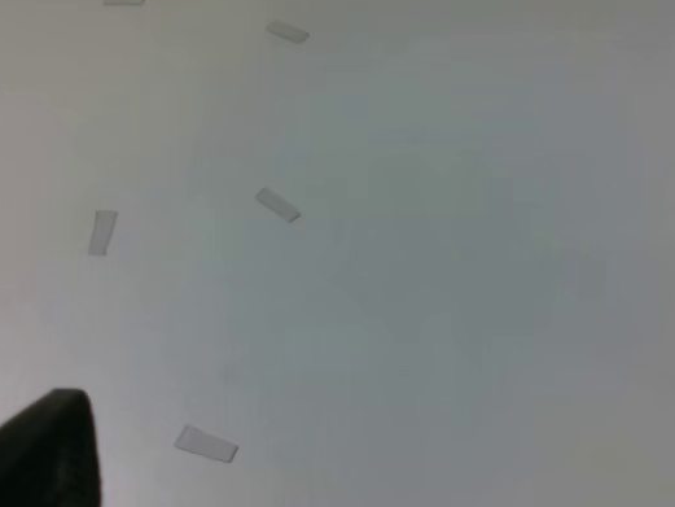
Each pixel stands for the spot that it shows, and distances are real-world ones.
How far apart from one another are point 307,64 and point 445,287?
0.631ft

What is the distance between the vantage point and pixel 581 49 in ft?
1.60

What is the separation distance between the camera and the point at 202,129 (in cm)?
49.1

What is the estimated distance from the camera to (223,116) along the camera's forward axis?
19.50 inches

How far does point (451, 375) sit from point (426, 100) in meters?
0.18

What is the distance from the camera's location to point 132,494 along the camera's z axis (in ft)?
1.21

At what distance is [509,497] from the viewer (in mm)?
343

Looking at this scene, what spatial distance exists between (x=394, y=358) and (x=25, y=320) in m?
0.20

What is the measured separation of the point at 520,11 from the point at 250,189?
0.716 ft

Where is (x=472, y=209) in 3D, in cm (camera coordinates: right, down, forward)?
(7.5, -2.4, 43.1)

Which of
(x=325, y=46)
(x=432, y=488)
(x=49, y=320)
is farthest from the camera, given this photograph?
(x=325, y=46)

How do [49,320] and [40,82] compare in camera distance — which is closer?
[49,320]

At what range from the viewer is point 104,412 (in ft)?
1.29

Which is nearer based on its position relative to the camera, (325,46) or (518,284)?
(518,284)

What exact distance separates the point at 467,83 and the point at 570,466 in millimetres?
243

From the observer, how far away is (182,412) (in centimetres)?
38.7

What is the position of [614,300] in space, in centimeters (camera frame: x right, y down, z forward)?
(13.9, 2.3, 38.9)

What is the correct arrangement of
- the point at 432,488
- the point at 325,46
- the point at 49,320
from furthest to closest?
1. the point at 325,46
2. the point at 49,320
3. the point at 432,488

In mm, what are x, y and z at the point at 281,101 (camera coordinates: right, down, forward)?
(-35, -96, 496)

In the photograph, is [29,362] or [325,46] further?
[325,46]

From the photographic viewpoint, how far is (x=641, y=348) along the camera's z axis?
37.3cm

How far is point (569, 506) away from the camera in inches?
13.30

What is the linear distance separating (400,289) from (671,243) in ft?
0.47
